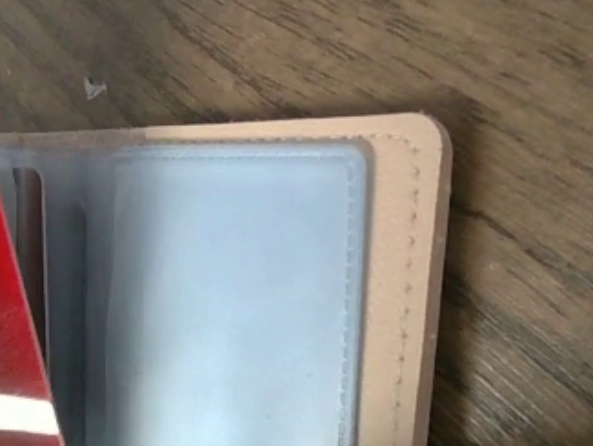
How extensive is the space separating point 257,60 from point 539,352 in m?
0.062

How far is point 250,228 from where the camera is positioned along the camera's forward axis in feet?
0.350

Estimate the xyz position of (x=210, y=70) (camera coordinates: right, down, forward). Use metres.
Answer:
(-0.014, -0.025, 0.121)

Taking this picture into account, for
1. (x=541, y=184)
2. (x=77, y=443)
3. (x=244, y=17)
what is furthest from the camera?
(x=77, y=443)

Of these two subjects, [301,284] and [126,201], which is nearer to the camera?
[301,284]

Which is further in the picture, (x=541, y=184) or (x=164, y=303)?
(x=164, y=303)

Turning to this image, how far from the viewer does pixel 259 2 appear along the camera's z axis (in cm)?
11.4

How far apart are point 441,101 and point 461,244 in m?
0.019

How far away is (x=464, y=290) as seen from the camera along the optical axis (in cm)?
9.0

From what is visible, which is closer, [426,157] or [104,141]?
[426,157]

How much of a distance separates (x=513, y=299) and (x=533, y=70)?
27 mm

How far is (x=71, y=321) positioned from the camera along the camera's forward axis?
0.143 m

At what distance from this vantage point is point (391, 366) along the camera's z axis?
0.089m

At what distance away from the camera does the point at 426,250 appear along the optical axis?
87mm

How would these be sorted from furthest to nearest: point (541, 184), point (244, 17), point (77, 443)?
point (77, 443) > point (244, 17) > point (541, 184)

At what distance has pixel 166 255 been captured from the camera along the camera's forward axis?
12.2 centimetres

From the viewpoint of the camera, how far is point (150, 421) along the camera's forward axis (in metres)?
0.124

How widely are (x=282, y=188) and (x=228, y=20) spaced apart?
1.32 inches

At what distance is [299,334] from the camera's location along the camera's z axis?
99mm

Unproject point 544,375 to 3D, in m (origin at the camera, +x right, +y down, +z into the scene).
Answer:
(0.030, 0.018, 0.082)

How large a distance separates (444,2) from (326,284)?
39 millimetres

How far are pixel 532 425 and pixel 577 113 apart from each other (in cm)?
3.7

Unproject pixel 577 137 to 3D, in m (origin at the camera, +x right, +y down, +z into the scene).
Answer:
(0.032, -0.010, 0.081)
